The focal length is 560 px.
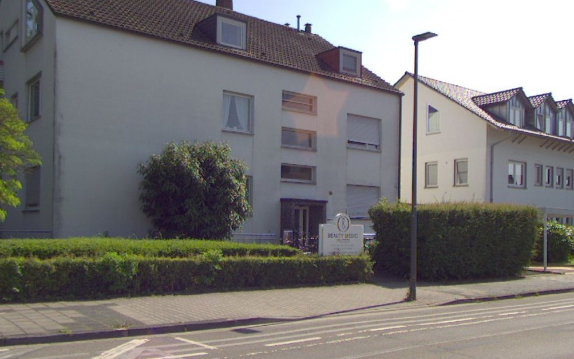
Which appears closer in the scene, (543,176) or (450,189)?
(450,189)

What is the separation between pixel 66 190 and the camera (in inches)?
660

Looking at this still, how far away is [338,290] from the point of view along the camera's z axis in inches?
562

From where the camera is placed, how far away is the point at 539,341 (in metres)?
8.38

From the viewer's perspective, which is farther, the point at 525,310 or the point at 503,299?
the point at 503,299

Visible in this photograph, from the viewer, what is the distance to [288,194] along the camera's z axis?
22240mm

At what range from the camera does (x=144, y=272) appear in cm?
1203

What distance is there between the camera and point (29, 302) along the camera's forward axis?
33.7 feet

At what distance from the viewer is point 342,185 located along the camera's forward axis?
79.2ft

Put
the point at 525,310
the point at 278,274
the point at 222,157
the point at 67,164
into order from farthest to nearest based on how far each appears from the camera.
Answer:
the point at 222,157, the point at 67,164, the point at 278,274, the point at 525,310

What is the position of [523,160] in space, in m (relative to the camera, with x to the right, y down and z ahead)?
(13.59, -1.02, 33.46)

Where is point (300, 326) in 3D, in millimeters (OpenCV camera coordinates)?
(220, 2434, 9583)

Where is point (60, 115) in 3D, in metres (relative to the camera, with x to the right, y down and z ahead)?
(-6.83, -1.84, 16.83)

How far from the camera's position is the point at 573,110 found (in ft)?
120

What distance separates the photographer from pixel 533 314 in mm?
11506

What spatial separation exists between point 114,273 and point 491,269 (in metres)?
13.3

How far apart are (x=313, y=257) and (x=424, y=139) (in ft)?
67.2

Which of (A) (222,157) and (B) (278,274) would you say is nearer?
(B) (278,274)

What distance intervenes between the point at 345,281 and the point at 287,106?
11.2 meters

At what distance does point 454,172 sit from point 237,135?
628 inches

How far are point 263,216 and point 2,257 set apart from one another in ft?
39.2

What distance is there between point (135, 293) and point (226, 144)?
9.39 metres

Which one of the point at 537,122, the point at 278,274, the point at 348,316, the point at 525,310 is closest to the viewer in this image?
the point at 348,316
